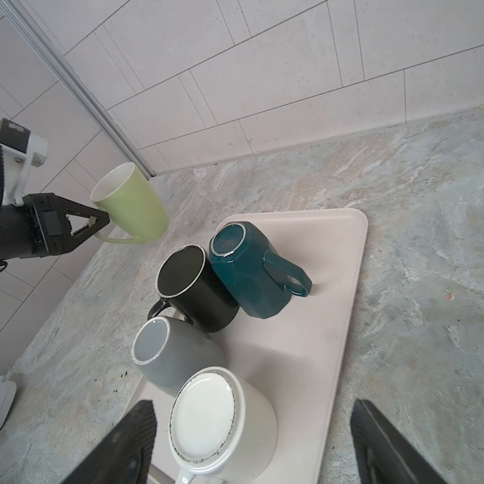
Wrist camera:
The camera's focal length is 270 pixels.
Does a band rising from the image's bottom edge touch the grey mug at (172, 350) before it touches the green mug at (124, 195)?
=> yes
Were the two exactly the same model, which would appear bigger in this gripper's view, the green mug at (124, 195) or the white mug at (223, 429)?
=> the white mug
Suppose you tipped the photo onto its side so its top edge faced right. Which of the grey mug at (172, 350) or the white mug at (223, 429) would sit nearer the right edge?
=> the grey mug
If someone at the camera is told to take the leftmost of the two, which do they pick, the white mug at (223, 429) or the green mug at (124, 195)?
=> the green mug
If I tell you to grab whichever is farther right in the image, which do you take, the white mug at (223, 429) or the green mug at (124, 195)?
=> the white mug
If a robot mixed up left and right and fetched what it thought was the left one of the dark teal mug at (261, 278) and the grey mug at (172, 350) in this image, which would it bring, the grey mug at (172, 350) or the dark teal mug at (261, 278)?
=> the dark teal mug
